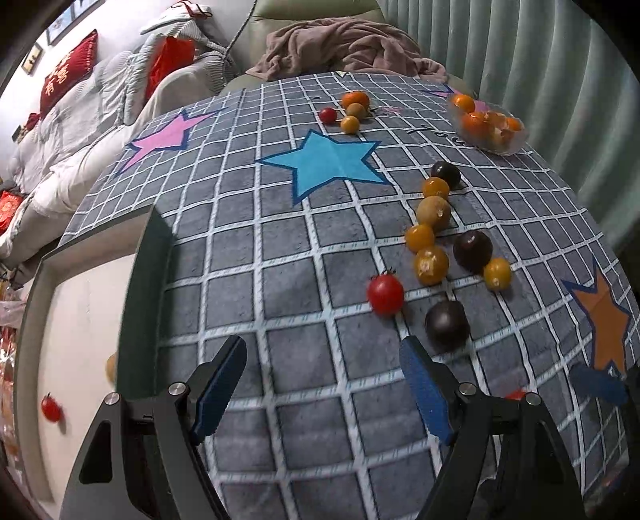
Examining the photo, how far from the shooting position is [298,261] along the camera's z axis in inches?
6.22

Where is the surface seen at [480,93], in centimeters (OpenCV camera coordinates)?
(60.5, -69.2, 60.9)

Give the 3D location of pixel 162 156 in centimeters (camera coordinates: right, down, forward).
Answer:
(-23.2, -17.0, 27.1)

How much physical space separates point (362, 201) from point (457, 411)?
6.32 inches

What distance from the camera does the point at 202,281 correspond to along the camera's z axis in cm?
15.4

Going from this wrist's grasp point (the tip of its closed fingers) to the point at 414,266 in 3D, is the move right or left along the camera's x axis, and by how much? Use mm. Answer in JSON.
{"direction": "right", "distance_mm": 56}

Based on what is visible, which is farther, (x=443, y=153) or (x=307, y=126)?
(x=307, y=126)

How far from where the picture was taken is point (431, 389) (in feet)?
0.245

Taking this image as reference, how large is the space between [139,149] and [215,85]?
25.00 inches

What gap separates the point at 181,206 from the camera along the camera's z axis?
0.200m

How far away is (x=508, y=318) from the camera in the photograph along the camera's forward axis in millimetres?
127

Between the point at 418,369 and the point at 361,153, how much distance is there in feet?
0.696

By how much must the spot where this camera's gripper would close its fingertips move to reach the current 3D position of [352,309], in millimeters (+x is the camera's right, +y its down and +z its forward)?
(17, -14, 8)

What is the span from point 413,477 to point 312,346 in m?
0.092

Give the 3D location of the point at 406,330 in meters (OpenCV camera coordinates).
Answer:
(0.047, 0.032, 0.130)

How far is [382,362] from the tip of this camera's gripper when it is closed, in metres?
0.035

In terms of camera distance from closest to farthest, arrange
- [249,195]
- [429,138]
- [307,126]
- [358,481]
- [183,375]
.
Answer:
[358,481], [183,375], [249,195], [429,138], [307,126]

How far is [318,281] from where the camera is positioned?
150 mm

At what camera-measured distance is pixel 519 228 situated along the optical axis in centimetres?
16.9

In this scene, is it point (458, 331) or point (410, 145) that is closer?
point (458, 331)

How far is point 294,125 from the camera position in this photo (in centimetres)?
27.3

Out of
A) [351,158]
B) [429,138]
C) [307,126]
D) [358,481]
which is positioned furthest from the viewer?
[307,126]

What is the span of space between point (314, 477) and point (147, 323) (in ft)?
0.424

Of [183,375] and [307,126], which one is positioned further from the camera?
[307,126]

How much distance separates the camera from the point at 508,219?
6.85 inches

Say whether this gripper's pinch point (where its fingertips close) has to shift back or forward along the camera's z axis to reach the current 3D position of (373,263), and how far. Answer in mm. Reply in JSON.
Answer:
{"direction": "forward", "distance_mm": 24}

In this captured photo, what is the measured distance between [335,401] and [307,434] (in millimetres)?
23
